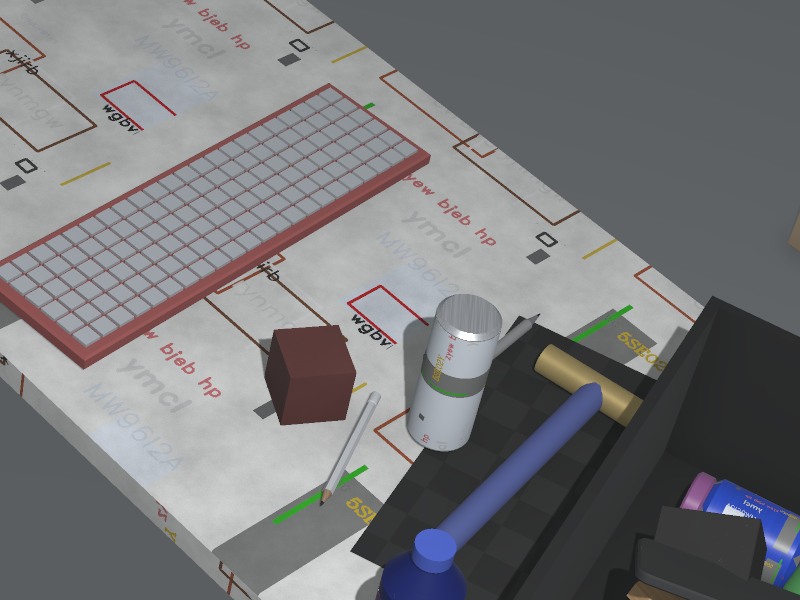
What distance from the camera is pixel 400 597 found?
1.657 metres

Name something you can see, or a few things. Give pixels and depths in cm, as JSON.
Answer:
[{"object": "keyboard", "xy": [203, 223], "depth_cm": 203.2}, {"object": "block", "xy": [309, 375], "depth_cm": 186.6}]

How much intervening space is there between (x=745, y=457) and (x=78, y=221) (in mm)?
598

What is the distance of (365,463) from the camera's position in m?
1.883

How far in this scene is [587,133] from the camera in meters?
3.633

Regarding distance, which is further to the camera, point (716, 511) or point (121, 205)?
point (121, 205)

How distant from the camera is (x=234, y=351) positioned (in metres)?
1.949

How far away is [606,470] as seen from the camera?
1686 millimetres

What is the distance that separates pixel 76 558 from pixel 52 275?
0.950 metres

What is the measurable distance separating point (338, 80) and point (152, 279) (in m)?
0.366

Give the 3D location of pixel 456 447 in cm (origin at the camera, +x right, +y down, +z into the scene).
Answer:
(4.6, 12.0, 190.5)

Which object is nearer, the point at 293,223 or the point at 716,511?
the point at 716,511

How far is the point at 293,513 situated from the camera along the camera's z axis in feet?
6.005

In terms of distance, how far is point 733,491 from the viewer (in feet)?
6.047

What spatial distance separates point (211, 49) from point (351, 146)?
193 mm

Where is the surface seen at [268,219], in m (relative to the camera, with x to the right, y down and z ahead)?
(-0.115, -0.071, 2.056)

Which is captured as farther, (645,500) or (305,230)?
(305,230)

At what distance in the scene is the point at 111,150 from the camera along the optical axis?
2107 mm
